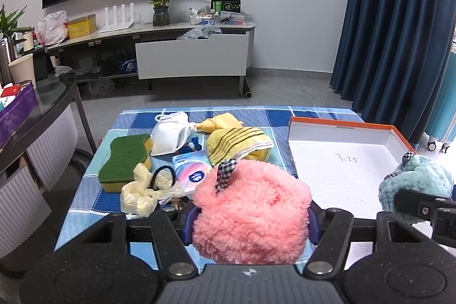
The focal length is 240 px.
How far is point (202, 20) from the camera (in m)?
1.14
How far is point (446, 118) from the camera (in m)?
1.01
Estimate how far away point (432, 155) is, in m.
1.10
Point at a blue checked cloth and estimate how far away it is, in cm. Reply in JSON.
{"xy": [91, 203], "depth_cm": 26.0}
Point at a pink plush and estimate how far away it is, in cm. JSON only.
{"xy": [256, 220], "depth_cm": 10.0}
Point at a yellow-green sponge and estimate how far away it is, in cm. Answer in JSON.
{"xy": [128, 150], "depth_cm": 31.3}
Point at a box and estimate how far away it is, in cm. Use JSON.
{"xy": [221, 1], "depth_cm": 125.7}
